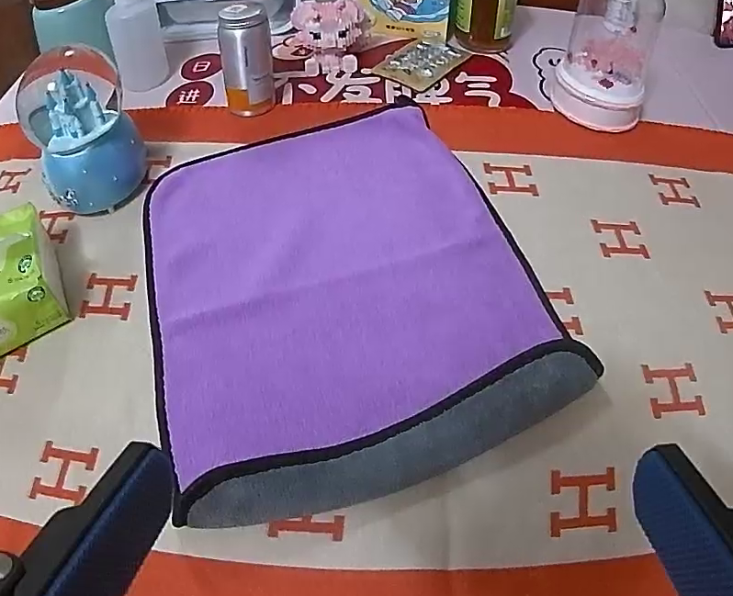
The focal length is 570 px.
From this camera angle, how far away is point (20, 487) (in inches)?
12.92

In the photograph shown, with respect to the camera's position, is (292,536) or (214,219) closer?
(292,536)

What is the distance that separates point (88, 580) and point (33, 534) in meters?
0.31

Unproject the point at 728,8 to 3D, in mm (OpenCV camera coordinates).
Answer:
(570, -462, 676)

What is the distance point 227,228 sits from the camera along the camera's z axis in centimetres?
45.9

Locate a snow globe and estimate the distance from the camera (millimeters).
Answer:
(84,146), 431 millimeters

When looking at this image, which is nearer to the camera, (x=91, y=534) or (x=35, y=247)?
(x=91, y=534)

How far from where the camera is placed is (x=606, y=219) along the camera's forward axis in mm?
474

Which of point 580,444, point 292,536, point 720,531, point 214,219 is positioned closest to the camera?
point 720,531

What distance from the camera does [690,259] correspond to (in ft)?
1.47

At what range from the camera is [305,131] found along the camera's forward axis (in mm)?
533

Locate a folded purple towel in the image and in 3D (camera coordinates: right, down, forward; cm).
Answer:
(342, 284), at (-1.8, -1.0, 42.6)

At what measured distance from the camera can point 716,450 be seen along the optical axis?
1.117ft

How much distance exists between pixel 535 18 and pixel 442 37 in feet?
0.60

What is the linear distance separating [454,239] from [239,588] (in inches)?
12.03

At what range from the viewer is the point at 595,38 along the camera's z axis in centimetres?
49.8

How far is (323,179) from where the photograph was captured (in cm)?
49.2

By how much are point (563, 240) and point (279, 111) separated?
1.043ft

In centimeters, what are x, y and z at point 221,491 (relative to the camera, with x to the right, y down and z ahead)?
(-8.3, 11.0, 30.1)
